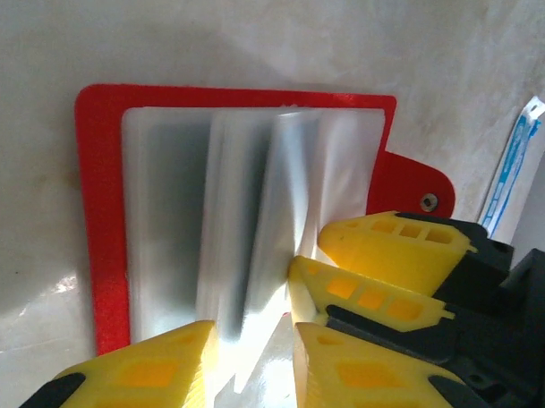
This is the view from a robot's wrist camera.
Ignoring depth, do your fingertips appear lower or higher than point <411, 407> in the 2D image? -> higher
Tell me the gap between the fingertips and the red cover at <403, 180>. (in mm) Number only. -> 130
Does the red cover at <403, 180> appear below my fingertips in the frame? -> no
